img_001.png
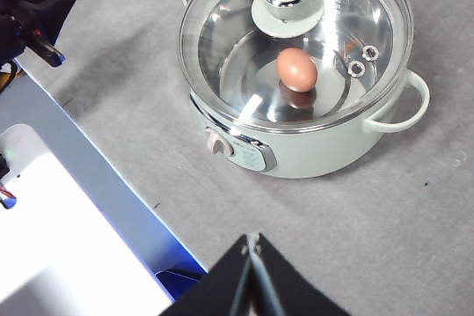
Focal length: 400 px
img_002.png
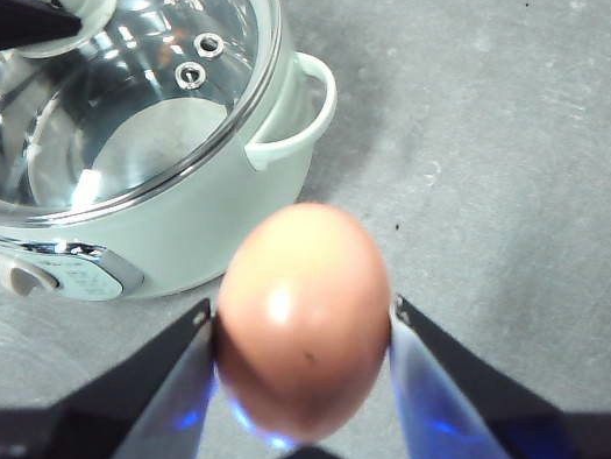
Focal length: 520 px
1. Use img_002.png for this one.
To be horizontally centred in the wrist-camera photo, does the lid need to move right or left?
Right
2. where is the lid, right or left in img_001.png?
Right
